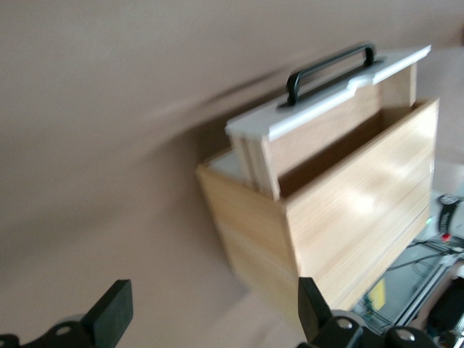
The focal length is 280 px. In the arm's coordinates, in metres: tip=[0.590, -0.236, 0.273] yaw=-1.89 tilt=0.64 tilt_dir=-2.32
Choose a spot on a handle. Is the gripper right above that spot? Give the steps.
Handle: pixel (293, 80)
Spot straight below the gripper: (110, 168)
Gap right in the image ≈ 0.189 m
Gap up in the image ≈ 0.109 m
Image right, in the arm's axes = (cos(yaw), sin(yaw)) = (cos(-1.89), sin(-1.89)) = (-0.314, -0.949)
Image up, in the arm's axes = (-sin(yaw), cos(yaw)) = (0.949, -0.314)
Move = gap right × image right + gap up × image up = 0.189 × (-0.314, -0.949) + 0.109 × (0.949, -0.314) = (0.044, -0.214) m
New position = tip + move = (0.590, -0.236) + (0.044, -0.214) = (0.634, -0.450) m
Distance to move = √(0.044² + (-0.214)²) = 0.218 m
Lined up (within 0.02 m)? 0.218 ≥ 0.02, so no
